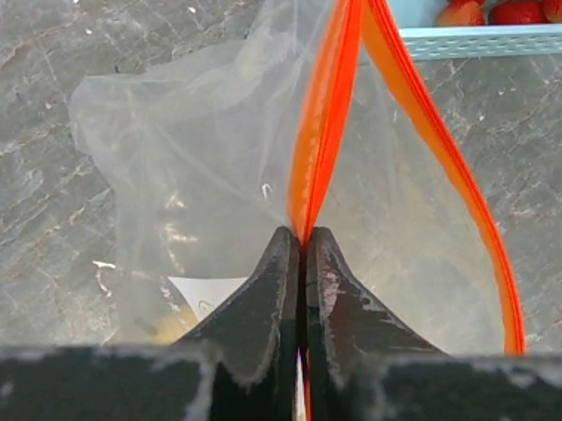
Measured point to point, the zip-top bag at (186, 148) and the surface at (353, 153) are 118 millimeters apart.
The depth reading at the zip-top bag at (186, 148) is 400 millimeters.
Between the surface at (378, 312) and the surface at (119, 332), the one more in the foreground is the surface at (378, 312).
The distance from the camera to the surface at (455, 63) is 428 millimeters.
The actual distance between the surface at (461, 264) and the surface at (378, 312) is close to 350 millimeters.
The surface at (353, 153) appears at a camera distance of 414 millimeters.
